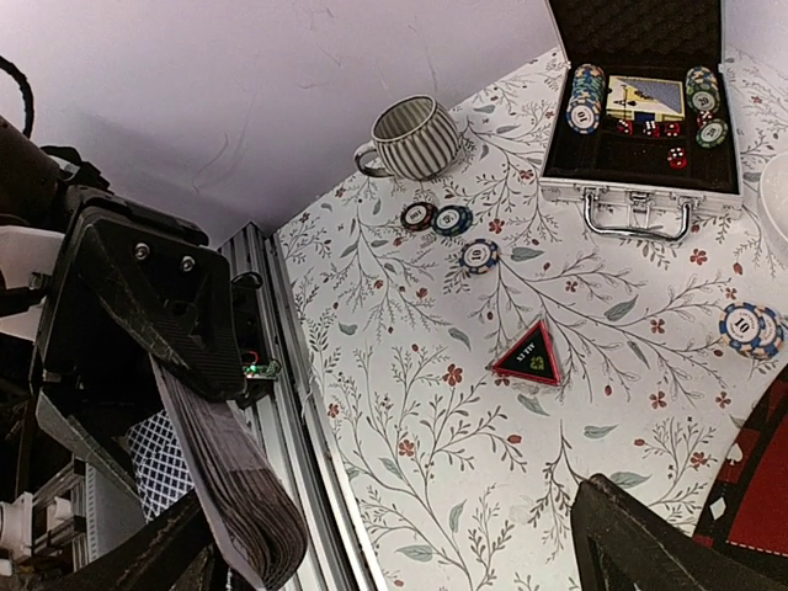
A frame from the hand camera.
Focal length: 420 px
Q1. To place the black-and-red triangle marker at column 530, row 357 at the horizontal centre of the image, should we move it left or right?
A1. Left.

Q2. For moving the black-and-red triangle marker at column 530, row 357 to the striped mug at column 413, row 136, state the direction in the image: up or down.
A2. Up.

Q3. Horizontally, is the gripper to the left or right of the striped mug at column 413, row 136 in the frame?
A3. Left.

